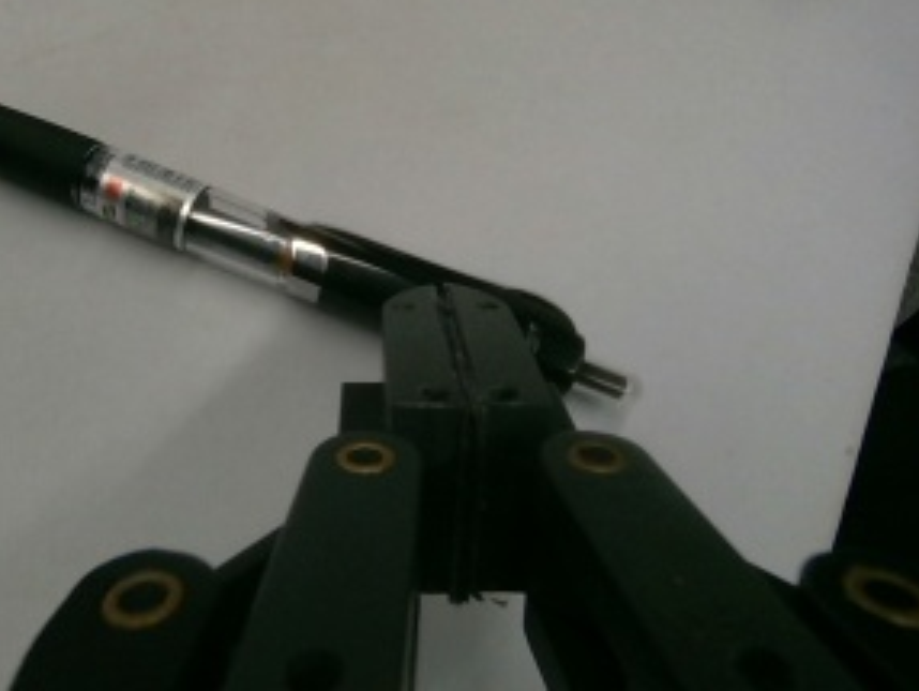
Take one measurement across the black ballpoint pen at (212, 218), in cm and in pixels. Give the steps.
Real size: about 1.1 cm
Opposite edges: (199, 255), (223, 191)
Size in pixels = sqrt((223 - 199)^2 + (255 - 191)^2) = 68 px
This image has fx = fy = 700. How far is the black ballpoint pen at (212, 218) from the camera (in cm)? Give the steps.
Distance from the camera = focal length * real size / size in pixels = 700 * 1.1 / 68 = 11.3 cm
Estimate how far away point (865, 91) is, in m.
0.173
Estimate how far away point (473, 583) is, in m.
0.075
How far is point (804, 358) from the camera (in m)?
0.131
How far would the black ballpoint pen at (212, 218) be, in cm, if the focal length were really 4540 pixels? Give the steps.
Distance from the camera = focal length * real size / size in pixels = 4540 * 1.1 / 68 = 73.4 cm
